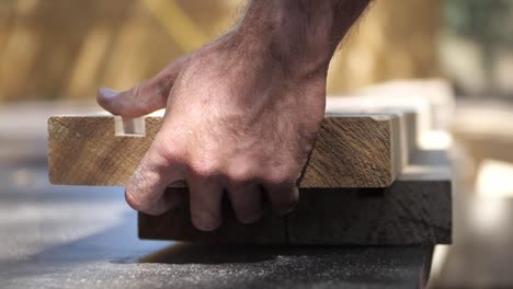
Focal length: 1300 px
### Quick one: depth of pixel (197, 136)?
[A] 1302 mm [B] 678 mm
[B]

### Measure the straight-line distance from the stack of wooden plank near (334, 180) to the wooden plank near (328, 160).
11 mm

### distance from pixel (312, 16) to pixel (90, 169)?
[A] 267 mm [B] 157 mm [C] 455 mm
[B]

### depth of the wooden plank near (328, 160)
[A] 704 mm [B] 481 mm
[A]

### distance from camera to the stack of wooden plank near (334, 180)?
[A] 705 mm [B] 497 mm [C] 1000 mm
[A]

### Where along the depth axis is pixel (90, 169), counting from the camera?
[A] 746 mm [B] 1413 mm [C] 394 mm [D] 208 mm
[A]

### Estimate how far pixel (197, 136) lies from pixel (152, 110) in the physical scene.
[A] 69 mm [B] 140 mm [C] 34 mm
[A]

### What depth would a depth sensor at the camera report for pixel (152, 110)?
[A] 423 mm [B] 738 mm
[B]

